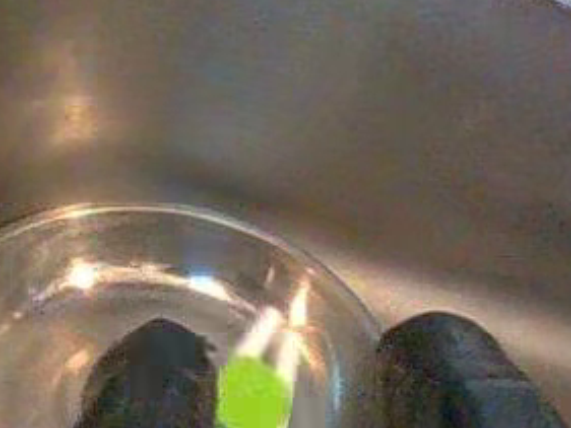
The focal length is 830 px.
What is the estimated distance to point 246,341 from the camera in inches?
11.71

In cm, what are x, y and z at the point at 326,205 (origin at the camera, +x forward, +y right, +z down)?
(32.6, 1.6, -0.3)

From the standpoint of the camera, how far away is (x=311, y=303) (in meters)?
0.311

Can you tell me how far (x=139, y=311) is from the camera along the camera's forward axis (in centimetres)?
29.2

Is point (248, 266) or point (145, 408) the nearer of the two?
point (145, 408)

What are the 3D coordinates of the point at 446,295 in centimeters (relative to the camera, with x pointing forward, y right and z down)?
(33.8, 6.6, 3.4)

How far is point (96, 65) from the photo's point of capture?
0.929ft

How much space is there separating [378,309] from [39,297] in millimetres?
136

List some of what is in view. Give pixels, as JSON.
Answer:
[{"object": "clear glass bowl", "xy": [15, 362]}]

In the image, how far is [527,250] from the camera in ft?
1.068

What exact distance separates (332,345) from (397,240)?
55 mm

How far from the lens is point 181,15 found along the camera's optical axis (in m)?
0.284

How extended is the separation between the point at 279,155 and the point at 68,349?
10.9 cm

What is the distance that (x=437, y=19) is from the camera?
0.280 m

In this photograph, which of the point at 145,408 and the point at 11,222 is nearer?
the point at 145,408

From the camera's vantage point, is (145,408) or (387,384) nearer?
(145,408)

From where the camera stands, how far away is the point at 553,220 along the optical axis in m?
0.315

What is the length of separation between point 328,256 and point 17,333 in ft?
0.421
